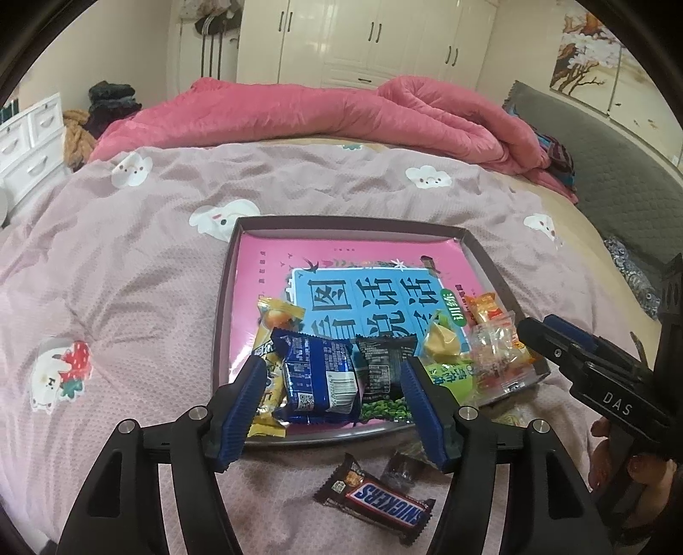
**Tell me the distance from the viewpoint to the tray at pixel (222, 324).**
7.7 inches

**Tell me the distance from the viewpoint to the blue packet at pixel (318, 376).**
6.6 inches

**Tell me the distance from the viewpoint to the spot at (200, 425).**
2.6 inches

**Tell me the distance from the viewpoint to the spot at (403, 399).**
6.9 inches

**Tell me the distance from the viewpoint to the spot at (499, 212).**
16.2 inches

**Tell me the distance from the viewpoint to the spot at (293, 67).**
67.3 inches

